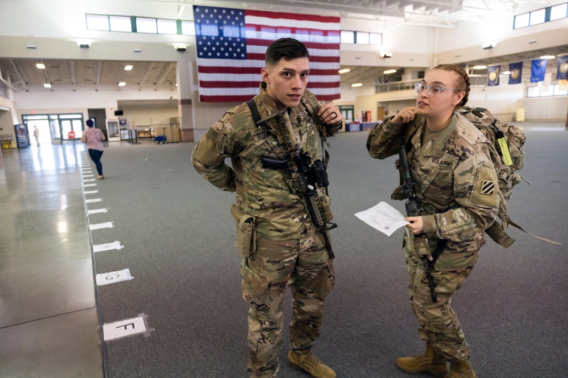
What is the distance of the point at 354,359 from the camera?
2131mm

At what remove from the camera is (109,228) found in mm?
4715

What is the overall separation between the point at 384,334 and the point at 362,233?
193 centimetres

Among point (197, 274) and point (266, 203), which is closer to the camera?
point (266, 203)

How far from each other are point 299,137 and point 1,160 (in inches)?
661

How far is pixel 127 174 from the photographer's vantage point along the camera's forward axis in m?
9.16

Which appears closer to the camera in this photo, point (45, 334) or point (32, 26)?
point (45, 334)

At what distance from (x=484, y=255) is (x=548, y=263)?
502 millimetres

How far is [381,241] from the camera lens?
13.0 ft

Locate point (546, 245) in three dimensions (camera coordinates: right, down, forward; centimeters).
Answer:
(260, 56, 361)

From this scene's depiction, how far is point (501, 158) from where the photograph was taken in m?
2.12

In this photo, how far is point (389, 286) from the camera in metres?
2.95

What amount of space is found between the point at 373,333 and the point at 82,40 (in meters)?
19.8

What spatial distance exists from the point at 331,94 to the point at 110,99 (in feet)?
63.8

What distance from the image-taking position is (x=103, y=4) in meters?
17.5

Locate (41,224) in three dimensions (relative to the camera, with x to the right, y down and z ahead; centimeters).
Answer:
(-335, 49, 502)

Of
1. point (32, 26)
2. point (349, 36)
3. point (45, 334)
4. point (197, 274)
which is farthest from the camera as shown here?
point (349, 36)

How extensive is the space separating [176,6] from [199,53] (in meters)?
3.75

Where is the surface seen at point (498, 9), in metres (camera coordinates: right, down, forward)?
(12.69, -10.65, 21.50)

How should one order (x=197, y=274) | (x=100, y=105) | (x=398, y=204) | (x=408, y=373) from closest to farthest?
(x=408, y=373) → (x=197, y=274) → (x=398, y=204) → (x=100, y=105)

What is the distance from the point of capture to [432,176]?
1.69 meters

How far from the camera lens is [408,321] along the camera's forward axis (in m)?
2.47

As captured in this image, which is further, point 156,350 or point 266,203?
point 156,350
